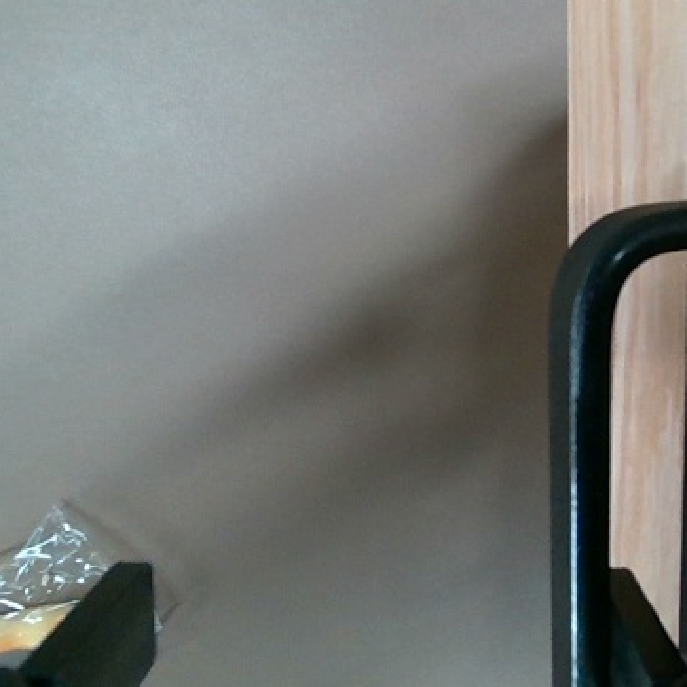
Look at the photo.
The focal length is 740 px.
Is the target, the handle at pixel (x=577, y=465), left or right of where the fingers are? Right
